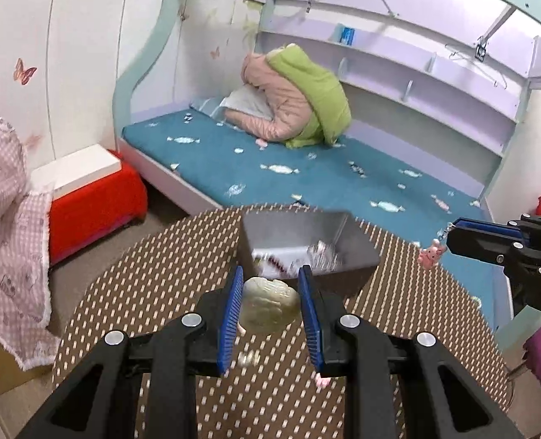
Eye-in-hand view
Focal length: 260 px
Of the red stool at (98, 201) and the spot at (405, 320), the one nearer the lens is the spot at (405, 320).
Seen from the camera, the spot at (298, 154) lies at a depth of 130.0 cm.
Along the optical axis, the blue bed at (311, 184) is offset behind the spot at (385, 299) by 76.8 cm.
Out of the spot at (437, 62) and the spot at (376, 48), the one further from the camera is the spot at (376, 48).
